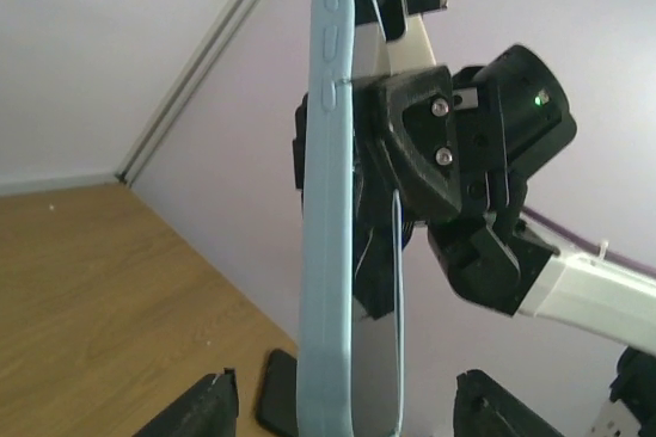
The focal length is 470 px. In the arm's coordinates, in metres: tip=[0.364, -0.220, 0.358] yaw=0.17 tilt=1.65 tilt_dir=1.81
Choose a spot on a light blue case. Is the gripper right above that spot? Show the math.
Light blue case: pixel (332, 426)
Spot straight below the gripper: (337, 406)
Offset right in the picture ≈ 0.002 m
Offset up in the picture ≈ 0.000 m
Picture right, in the arm's axes = (cos(yaw), sin(yaw)) = (cos(0.17), sin(0.17)) = (0.986, 0.169)
Picture up, in the arm's axes = (-sin(yaw), cos(yaw)) = (-0.169, 0.986)
Move = offset right × picture right + offset up × picture up = 0.002 × (0.986, 0.169) + 0.000 × (-0.169, 0.986) = (0.002, 0.000) m
New position = tip + move = (0.364, -0.220) + (0.002, 0.000) = (0.366, -0.220) m
Length of the move = √(0.002² + 0.000²) = 0.002 m
Lined up (within 0.02 m)? 0.002 < 0.02, so yes
